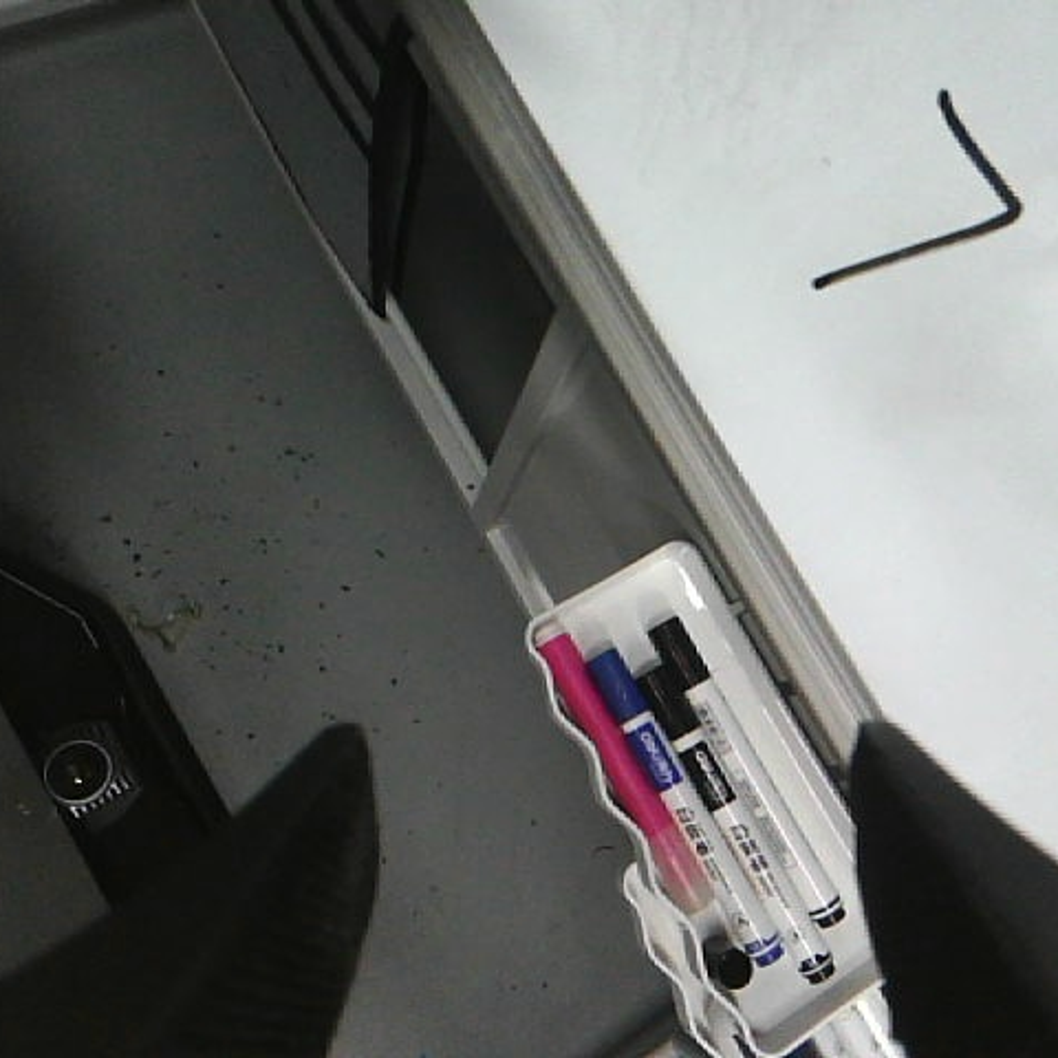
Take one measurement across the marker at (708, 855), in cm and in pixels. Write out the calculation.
Real size ≈ 14.1 cm
Opposite edges: (596, 658), (771, 964)
Size in the image = sqrt((771 - 596)^2 + (964 - 658)^2) = 353 px
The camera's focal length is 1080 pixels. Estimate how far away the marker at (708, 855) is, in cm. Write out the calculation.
Distance from the camera = focal length * real size / size in the image = 1080 * 14.1 / 353 = 43.1 cm
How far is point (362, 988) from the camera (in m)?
1.00
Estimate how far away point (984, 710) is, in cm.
29.7
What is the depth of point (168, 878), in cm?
8.0
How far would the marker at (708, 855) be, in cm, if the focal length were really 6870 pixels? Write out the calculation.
Distance from the camera = focal length * real size / size in the image = 6870 * 14.1 / 353 = 274.4 cm
